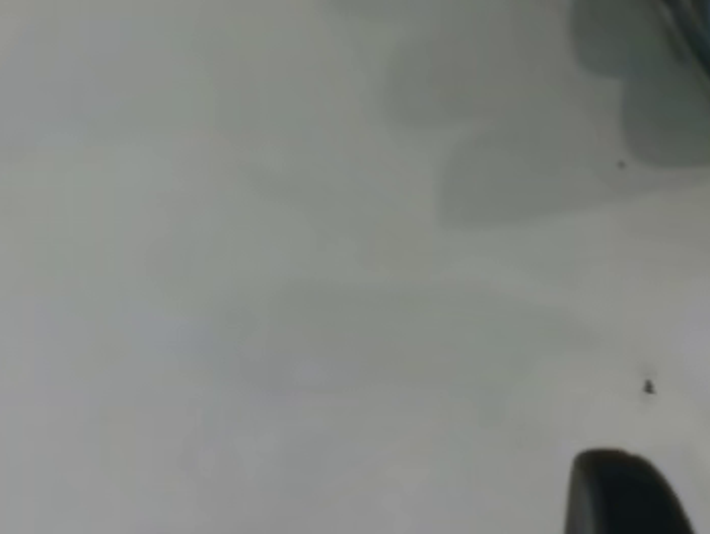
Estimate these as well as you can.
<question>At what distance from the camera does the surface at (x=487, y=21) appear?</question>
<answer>Approx. 41.5 centimetres</answer>
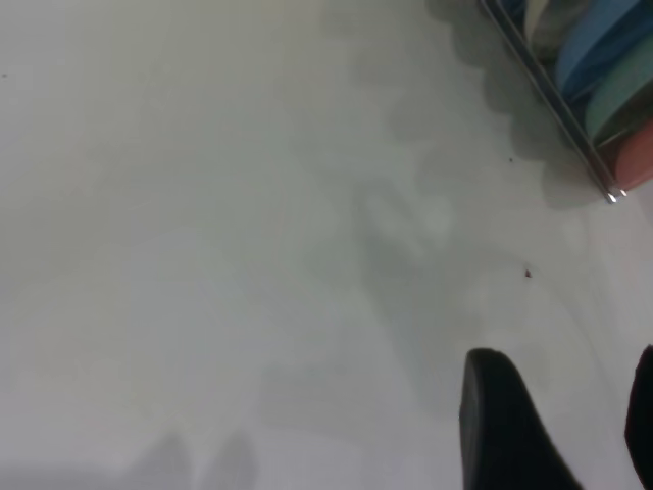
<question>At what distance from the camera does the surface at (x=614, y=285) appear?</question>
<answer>Approx. 40.8 centimetres</answer>
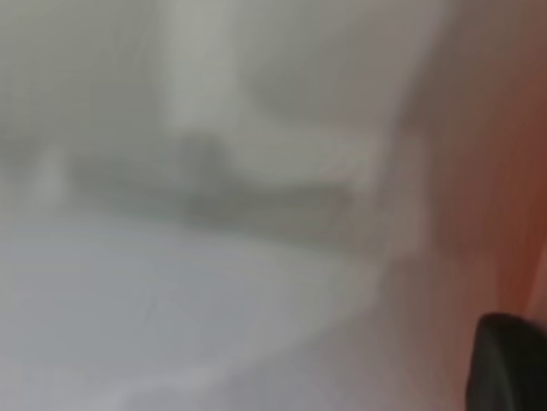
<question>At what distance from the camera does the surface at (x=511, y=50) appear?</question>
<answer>Approx. 14.5 centimetres</answer>
